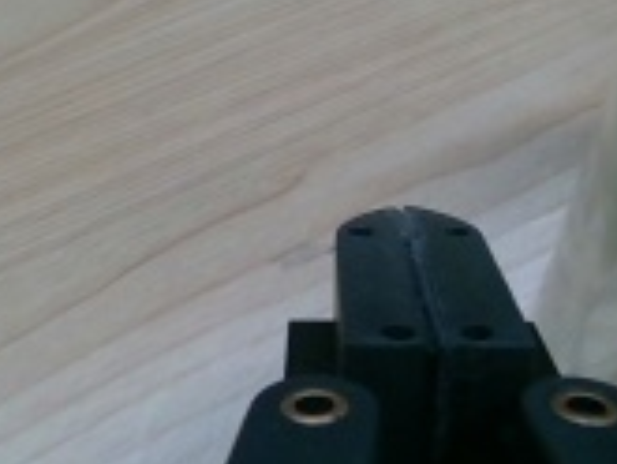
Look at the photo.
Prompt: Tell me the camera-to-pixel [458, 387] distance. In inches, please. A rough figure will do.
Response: I'd say 3 inches.

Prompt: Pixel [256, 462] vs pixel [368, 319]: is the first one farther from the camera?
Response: no

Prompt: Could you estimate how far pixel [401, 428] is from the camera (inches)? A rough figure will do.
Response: That's 3 inches.

